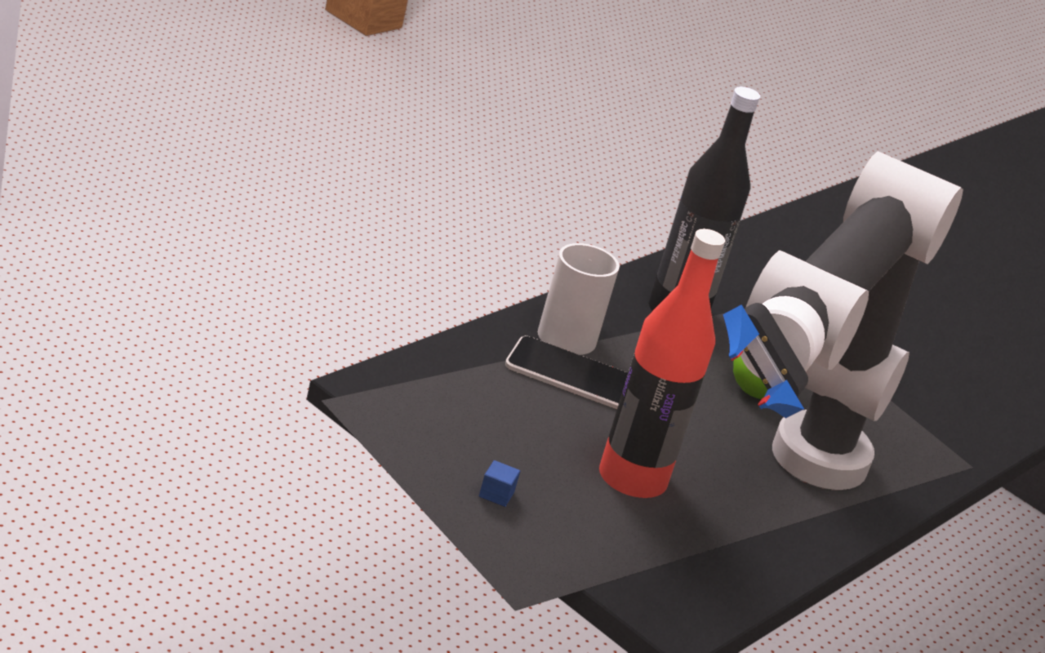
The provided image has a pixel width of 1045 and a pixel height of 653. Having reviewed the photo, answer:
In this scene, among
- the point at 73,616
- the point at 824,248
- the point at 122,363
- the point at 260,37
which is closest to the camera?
the point at 824,248

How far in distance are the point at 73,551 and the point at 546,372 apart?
0.86 metres

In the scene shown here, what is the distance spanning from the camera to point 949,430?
7.790 feet

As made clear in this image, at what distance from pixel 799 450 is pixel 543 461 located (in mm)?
291

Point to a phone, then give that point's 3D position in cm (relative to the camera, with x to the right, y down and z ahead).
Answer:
(567, 370), at (5.2, 5.1, 227.6)

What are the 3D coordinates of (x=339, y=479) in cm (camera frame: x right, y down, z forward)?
(-27.9, 23.3, 304.5)

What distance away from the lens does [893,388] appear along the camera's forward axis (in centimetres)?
218.9

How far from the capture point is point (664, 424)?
2065 mm

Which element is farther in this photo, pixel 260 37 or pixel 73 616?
pixel 260 37

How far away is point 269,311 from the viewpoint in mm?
3394

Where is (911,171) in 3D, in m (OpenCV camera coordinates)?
(0.388, -0.155, 1.994)

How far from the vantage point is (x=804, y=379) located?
1789mm

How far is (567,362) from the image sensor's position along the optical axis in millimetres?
2291

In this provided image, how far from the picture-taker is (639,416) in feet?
6.78

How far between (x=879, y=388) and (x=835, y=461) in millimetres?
109

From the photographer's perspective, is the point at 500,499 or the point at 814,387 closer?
the point at 500,499

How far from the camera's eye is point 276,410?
3.16 meters

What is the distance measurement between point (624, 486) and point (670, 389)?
0.13m

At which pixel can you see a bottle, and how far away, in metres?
(711,198), 2.345 metres
